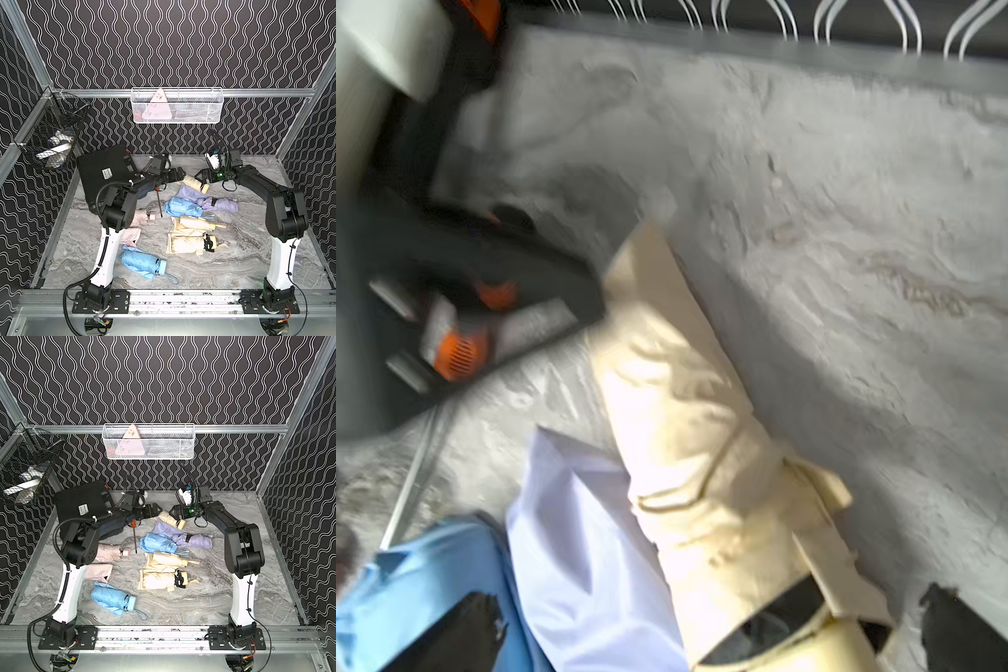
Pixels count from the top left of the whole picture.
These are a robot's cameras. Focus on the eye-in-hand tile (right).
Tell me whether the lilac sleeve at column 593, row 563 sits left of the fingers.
Yes
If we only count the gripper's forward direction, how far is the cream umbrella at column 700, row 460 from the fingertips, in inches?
~2.5 in
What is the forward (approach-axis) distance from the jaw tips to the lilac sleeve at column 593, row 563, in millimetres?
~61 mm
